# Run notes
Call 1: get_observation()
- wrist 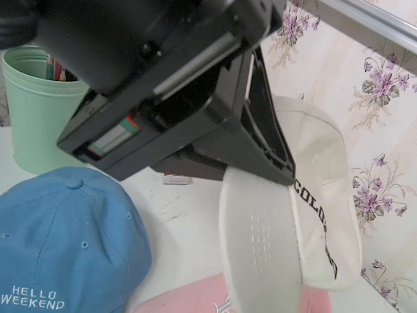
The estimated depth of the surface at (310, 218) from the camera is 18 centimetres.
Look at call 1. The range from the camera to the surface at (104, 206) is 36 centimetres.
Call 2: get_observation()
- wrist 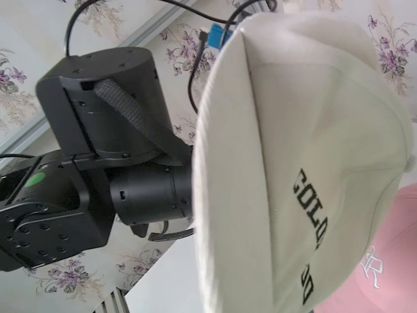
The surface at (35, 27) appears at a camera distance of 63 centimetres.
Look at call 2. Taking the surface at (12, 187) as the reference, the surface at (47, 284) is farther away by 48 centimetres.
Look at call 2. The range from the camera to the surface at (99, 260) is 77 centimetres.
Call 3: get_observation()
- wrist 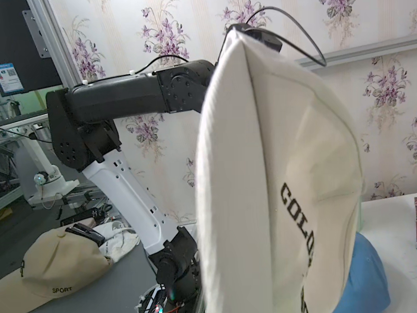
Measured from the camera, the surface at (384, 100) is 73 centimetres away.
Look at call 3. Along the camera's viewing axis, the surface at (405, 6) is 66 centimetres out.
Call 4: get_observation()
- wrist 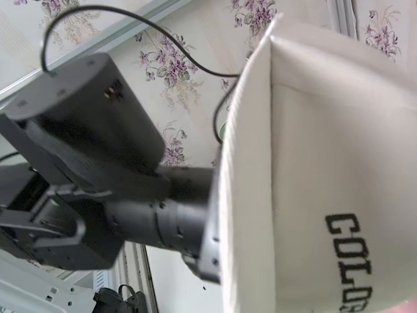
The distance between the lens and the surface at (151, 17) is 62 centimetres.
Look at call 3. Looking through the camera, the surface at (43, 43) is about 94 centimetres away.
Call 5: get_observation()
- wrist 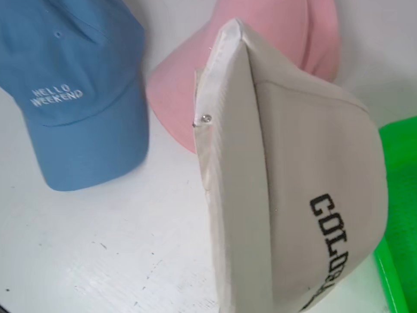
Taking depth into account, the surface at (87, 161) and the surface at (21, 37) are 13 centimetres apart.
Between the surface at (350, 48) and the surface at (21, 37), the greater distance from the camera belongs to the surface at (350, 48).
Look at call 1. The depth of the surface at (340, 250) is 21 centimetres.
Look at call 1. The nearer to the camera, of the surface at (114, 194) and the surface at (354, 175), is the surface at (114, 194).
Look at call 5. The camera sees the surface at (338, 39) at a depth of 35 centimetres.
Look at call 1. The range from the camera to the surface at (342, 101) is 56 centimetres.
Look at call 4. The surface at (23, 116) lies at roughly 16 centimetres from the camera.
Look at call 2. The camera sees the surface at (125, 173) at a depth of 24 centimetres.
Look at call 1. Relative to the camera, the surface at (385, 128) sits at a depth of 50 centimetres.
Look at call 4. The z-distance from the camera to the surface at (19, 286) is 42 centimetres.
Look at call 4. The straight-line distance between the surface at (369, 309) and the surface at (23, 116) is 18 centimetres.
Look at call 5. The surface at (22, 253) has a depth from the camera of 40 centimetres.
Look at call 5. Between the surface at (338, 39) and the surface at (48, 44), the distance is 32 centimetres.
